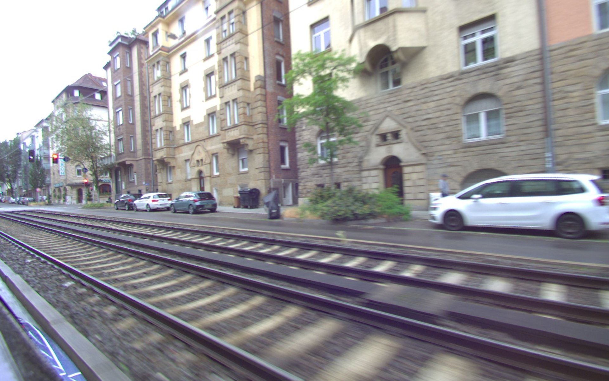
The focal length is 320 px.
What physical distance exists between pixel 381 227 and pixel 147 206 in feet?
64.7

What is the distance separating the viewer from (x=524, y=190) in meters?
8.79

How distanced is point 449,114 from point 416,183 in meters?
3.38

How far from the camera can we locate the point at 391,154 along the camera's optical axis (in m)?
16.1

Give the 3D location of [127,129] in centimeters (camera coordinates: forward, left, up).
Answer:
(3667, 2003, 671)

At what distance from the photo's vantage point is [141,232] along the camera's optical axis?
12.7 metres

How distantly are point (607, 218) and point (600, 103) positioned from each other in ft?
19.9

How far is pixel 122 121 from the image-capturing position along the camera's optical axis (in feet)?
121

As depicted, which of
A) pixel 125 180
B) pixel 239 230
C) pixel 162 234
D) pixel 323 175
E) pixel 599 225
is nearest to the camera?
pixel 599 225

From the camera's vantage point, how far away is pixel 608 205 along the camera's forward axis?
7728mm

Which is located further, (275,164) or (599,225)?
(275,164)

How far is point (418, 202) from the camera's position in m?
15.2

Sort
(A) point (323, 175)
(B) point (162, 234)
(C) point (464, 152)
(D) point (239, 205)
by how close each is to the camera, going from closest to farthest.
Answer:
(B) point (162, 234)
(C) point (464, 152)
(A) point (323, 175)
(D) point (239, 205)

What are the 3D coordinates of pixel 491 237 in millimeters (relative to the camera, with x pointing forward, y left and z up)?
(9280, -5615, -1377)

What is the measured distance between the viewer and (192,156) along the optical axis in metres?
28.9

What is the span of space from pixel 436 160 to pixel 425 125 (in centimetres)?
176

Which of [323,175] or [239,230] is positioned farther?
[323,175]

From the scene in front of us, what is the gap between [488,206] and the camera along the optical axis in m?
9.31

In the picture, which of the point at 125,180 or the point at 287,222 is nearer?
the point at 287,222

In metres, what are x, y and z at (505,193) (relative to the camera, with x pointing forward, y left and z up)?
(9.08, -5.89, -0.12)

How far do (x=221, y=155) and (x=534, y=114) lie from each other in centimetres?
2078

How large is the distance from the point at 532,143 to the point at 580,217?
18.1ft

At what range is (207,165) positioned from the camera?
2718 centimetres
